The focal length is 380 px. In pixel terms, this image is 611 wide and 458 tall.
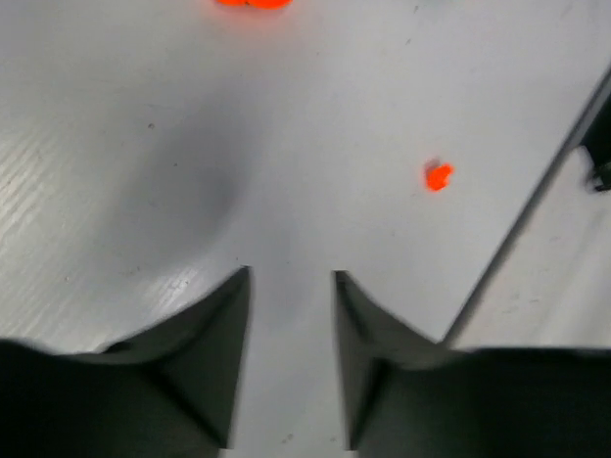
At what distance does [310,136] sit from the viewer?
0.242 m

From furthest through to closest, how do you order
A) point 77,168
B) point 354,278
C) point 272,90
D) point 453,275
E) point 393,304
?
point 453,275, point 393,304, point 354,278, point 272,90, point 77,168

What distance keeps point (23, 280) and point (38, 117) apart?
7.7cm

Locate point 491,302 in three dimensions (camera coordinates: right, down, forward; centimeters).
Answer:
(16.9, 6.7, 34.7)

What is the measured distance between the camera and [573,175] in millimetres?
380

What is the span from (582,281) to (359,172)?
0.353 metres

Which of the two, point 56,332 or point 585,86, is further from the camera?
point 585,86

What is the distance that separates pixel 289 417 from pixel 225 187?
0.545 feet

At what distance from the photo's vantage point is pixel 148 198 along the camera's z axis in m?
0.203

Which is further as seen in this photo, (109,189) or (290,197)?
(290,197)

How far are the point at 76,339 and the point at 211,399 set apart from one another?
0.483 feet

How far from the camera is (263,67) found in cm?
22.1

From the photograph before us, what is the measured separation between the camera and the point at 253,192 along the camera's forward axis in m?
0.230

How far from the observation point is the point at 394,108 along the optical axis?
26.9cm

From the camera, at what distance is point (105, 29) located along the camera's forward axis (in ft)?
0.600

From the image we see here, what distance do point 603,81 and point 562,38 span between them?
86mm

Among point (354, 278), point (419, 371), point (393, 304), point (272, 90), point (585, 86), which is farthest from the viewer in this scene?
point (585, 86)

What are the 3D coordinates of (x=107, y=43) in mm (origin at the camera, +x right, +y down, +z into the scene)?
(-96, -90, 184)

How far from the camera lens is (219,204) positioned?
0.726ft

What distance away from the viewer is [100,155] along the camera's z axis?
190 mm

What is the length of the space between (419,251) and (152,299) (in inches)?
7.77

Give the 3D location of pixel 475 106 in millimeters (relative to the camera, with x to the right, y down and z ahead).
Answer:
(137, -99, 307)
